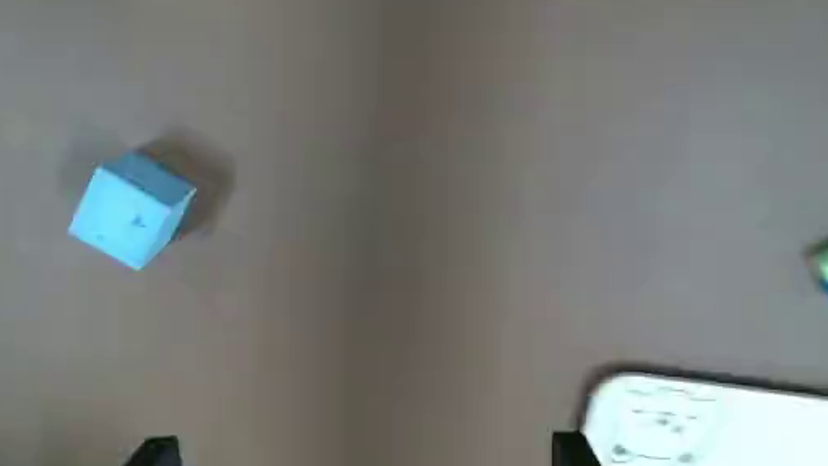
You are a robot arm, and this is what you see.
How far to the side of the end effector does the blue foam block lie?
Left by 195 millimeters.
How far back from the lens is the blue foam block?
456 millimeters.
